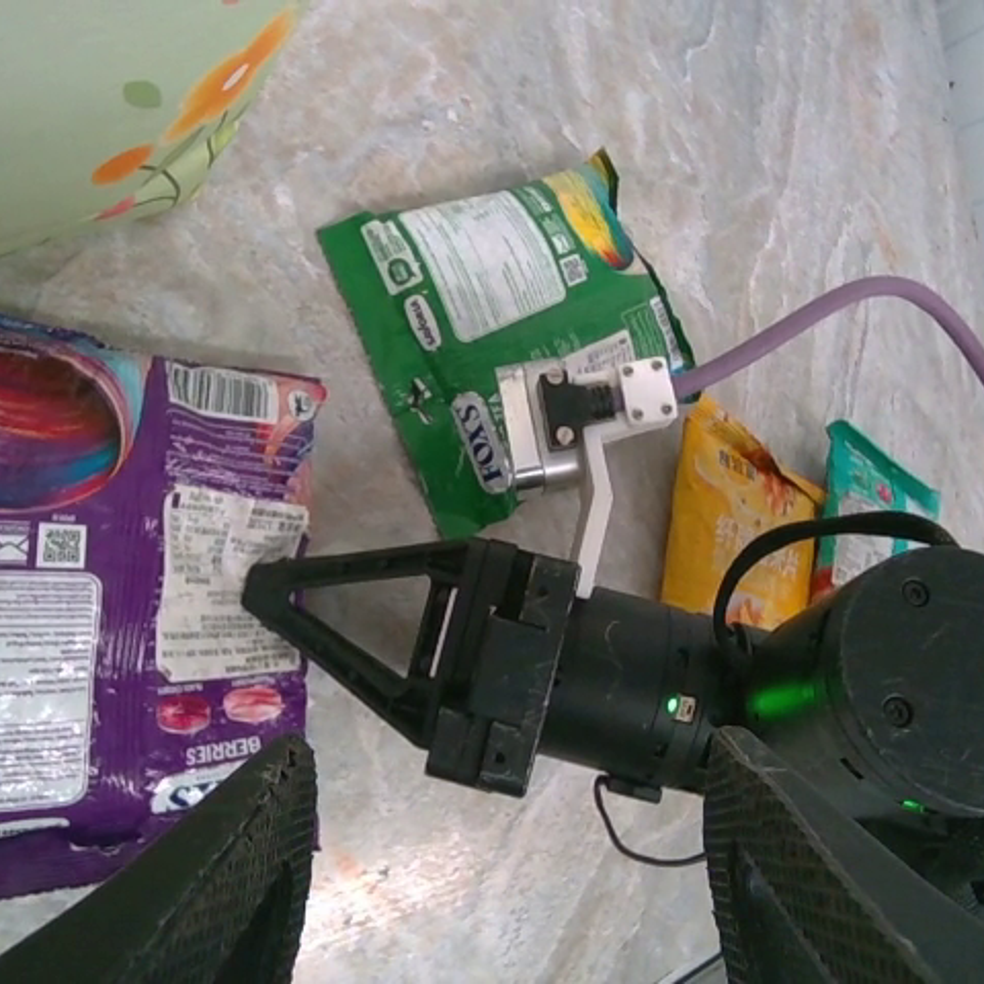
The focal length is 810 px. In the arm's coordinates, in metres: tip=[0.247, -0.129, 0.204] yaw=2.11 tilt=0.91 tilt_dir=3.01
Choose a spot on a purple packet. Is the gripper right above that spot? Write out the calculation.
Purple packet: pixel (62, 675)
Spot straight below the gripper: (136, 701)
Gap right in the picture ≈ -0.019 m
Gap up in the picture ≈ 0.007 m
Picture right, in the arm's axes = (cos(yaw), sin(yaw)) = (cos(2.11), sin(2.11)) = (-0.513, 0.858)
Picture up, in the arm's axes = (-sin(yaw), cos(yaw)) = (-0.858, -0.513)
Move = gap right × picture right + gap up × picture up = -0.019 × (-0.513, 0.858) + 0.007 × (-0.858, -0.513) = (0.004, -0.020) m
New position = tip + move = (0.247, -0.129) + (0.004, -0.020) = (0.251, -0.149) m
Distance to move = √(0.004² + (-0.020)²) = 0.02040 m
Lined up (within 0.02 m)? 0.02040 ≥ 0.02, so no
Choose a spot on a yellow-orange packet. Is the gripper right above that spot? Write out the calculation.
Yellow-orange packet: pixel (732, 490)
Spot straight below the gripper: (136, 701)
Gap right in the picture ≈ 0.280 m
Gap up in the picture ≈ 0.092 m
Picture right, in the arm's axes = (cos(yaw), sin(yaw)) = (cos(2.11), sin(2.11)) = (-0.513, 0.858)
Picture up, in the arm's axes = (-sin(yaw), cos(yaw)) = (-0.858, -0.513)
Move = gap right × picture right + gap up × picture up = 0.280 × (-0.513, 0.858) + 0.092 × (-0.858, -0.513) = (-0.223, 0.193) m
New position = tip + move = (0.247, -0.129) + (-0.223, 0.193) = (0.024, 0.064) m
Distance to move = √((-0.223)² + 0.193²) = 0.295 m
Lined up (within 0.02 m)? 0.295 ≥ 0.02, so no
